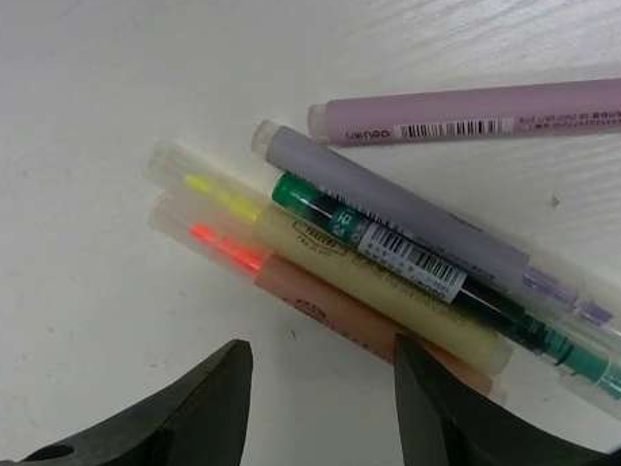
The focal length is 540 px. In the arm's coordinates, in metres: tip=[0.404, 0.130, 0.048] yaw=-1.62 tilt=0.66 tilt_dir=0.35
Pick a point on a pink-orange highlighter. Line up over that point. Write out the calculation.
Pink-orange highlighter: pixel (318, 306)
Going straight down, the gripper lands at: (334, 334)
Gap right in the picture ≈ -0.004 m
Gap up in the picture ≈ 0.008 m
Picture right, in the arm's axes = (cos(yaw), sin(yaw)) = (cos(-1.62), sin(-1.62)) = (-0.049, -0.999)
Picture up, in the arm's axes = (-sin(yaw), cos(yaw)) = (0.999, -0.049)
Move = gap right × picture right + gap up × picture up = -0.004 × (-0.049, -0.999) + 0.008 × (0.999, -0.049) = (0.008, 0.004) m
Target = tip + move = (0.404, 0.130) + (0.008, 0.004) = (0.412, 0.134) m
Distance to move = √(0.008² + 0.004²) = 0.009 m
Lined up before moving (within 0.02 m)? 0.009 < 0.02, so yes
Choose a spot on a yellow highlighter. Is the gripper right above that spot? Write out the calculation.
Yellow highlighter: pixel (352, 267)
Going straight down, the gripper lands at: (334, 334)
Gap right in the picture ≈ 0.006 m
Gap up in the picture ≈ 0.020 m
Picture right, in the arm's axes = (cos(yaw), sin(yaw)) = (cos(-1.62), sin(-1.62)) = (-0.049, -0.999)
Picture up, in the arm's axes = (-sin(yaw), cos(yaw)) = (0.999, -0.049)
Move = gap right × picture right + gap up × picture up = 0.006 × (-0.049, -0.999) + 0.020 × (0.999, -0.049) = (0.020, -0.007) m
Target = tip + move = (0.404, 0.130) + (0.020, -0.007) = (0.424, 0.123) m
Distance to move = √(0.020² + (-0.007)²) = 0.021 m
Lined up (within 0.02 m)? 0.021 ≥ 0.02, so no
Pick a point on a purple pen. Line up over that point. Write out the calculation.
Purple pen: pixel (514, 113)
Going straight down, the gripper lands at: (334, 334)
Gap right in the picture ≈ 0.047 m
Gap up in the picture ≈ 0.061 m
Picture right, in the arm's axes = (cos(yaw), sin(yaw)) = (cos(-1.62), sin(-1.62)) = (-0.049, -0.999)
Picture up, in the arm's axes = (-sin(yaw), cos(yaw)) = (0.999, -0.049)
Move = gap right × picture right + gap up × picture up = 0.047 × (-0.049, -0.999) + 0.061 × (0.999, -0.049) = (0.059, -0.050) m
Target = tip + move = (0.404, 0.130) + (0.059, -0.050) = (0.463, 0.080) m
Distance to move = √(0.059² + (-0.050)²) = 0.077 m
Lined up before moving (within 0.02 m)? 0.077 ≥ 0.02, so no
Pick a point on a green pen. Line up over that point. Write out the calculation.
Green pen: pixel (474, 283)
Going straight down, the gripper lands at: (334, 334)
Gap right in the picture ≈ 0.039 m
Gap up in the picture ≈ 0.017 m
Picture right, in the arm's axes = (cos(yaw), sin(yaw)) = (cos(-1.62), sin(-1.62)) = (-0.049, -0.999)
Picture up, in the arm's axes = (-sin(yaw), cos(yaw)) = (0.999, -0.049)
Move = gap right × picture right + gap up × picture up = 0.039 × (-0.049, -0.999) + 0.017 × (0.999, -0.049) = (0.015, -0.040) m
Target = tip + move = (0.404, 0.130) + (0.015, -0.040) = (0.419, 0.090) m
Distance to move = √(0.015² + (-0.040)²) = 0.043 m
Lined up before moving (within 0.02 m)? 0.043 ≥ 0.02, so no
